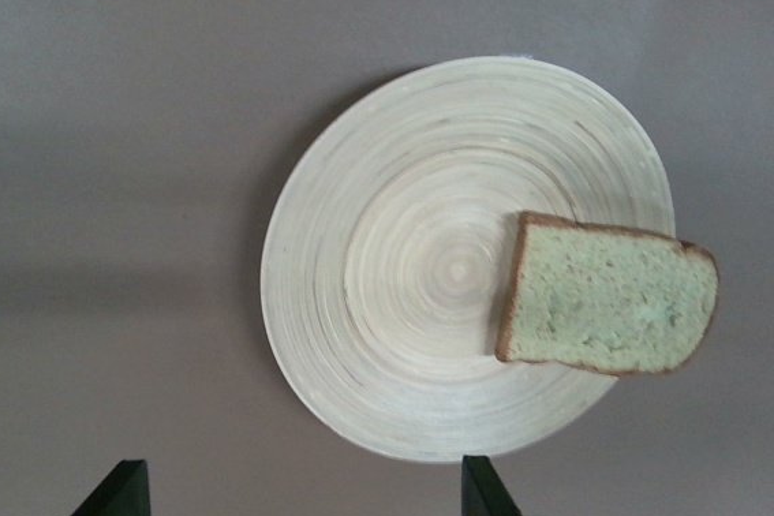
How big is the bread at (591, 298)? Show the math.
Real size ≈ 14.4 cm
Edge pixels: (510, 285), (711, 318)
Size in pixels = √((711 - 510)² + (318 - 285)²) = 204 px
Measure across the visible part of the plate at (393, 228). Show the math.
Real size ≈ 30.5 cm
Edge pixels: (380, 452), (538, 61)
Size in pixels = √((538 - 380)² + (452 - 61)²) = 422 px
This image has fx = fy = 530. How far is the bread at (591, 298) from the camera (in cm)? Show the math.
Depth = focal length · real size / size in pixels = 530 · 14.4 / 204 = 37.4 cm
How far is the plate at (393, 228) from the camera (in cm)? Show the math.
Depth = focal length · real size / size in pixels = 530 · 30.5 / 422 = 38.3 cm
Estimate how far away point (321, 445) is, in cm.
44.8
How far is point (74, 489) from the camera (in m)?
0.423
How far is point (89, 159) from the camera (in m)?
0.349
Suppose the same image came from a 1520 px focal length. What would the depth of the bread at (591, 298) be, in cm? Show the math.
Depth = focal length · real size / size in pixels = 1520 · 14.4 / 204 = 107.3 cm
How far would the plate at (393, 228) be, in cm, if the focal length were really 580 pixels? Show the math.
Depth = focal length · real size / size in pixels = 580 · 30.5 / 422 = 41.9 cm
